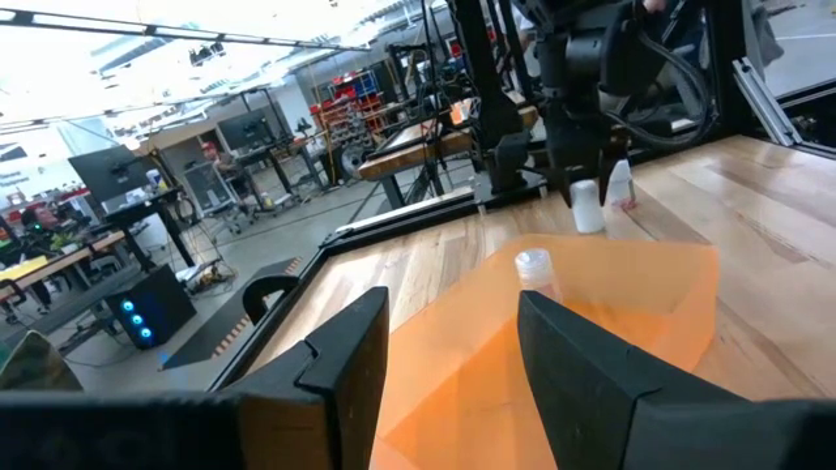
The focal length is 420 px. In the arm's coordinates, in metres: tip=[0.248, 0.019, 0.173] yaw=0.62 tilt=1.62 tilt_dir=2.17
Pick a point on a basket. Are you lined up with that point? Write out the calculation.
Basket: pixel (640, 298)
Going straight down, the gripper lands: below the picture
Error right in the picture ≈ 0.132 m
Error up in the picture ≈ 0.236 m
Picture right, in the arm's axes = (cos(yaw), sin(yaw)) = (cos(0.62), sin(0.62)) = (0.814, 0.581)
Picture up, in the arm's axes = (-sin(yaw), cos(yaw)) = (-0.581, 0.814)
Move = error right × picture right + error up × picture up = 0.132 × (0.814, 0.581) + 0.236 × (-0.581, 0.814) = (-0.030, 0.269) m
Goal = tip + move = (0.248, 0.019) + (-0.030, 0.269) = (0.218, 0.288) m
Length of the move = √((-0.030)² + 0.269²) = 0.271 m
Lined up (within 0.02 m)? 0.271 ≥ 0.02, so no
